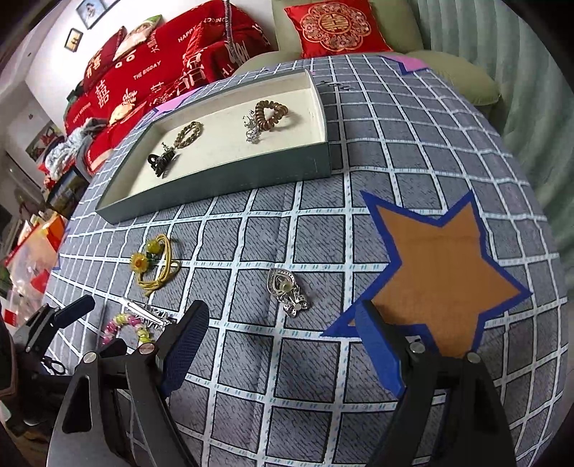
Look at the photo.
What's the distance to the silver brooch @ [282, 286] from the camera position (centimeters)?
13.4 cm
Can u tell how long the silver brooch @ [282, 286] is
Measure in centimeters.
3.2 cm
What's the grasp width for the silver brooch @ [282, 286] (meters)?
0.015 m
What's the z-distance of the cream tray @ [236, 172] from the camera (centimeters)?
16.9 cm
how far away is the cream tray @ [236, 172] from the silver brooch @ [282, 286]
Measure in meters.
0.098 m
